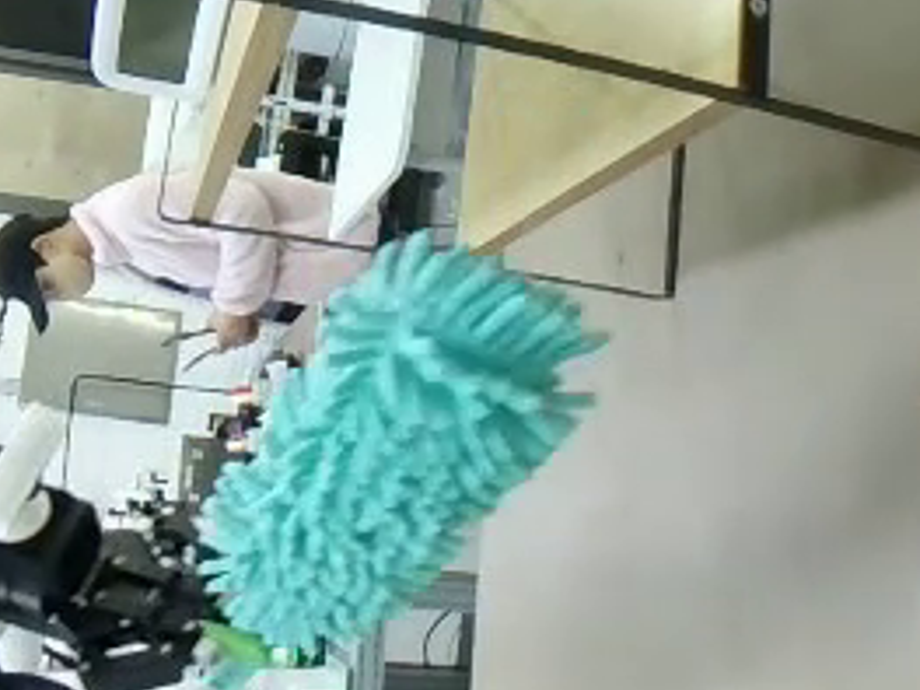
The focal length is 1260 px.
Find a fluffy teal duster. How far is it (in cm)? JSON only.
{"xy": [432, 408], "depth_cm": 47.5}
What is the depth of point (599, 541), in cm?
96.8
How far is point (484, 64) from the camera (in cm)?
83.7
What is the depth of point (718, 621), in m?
0.774
